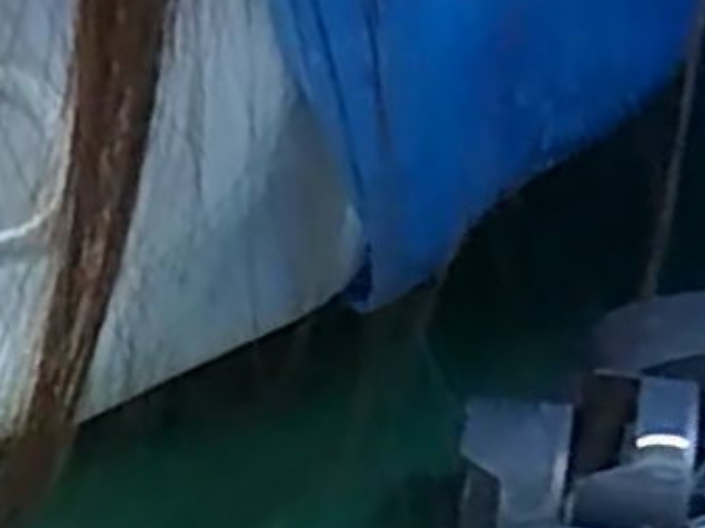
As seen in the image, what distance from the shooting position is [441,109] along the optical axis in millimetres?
196

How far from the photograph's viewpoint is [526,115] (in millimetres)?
199

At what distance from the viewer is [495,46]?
0.188 m

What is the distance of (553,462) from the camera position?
0.177 metres

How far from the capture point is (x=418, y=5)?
0.600ft

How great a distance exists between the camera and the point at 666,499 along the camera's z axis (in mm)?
175
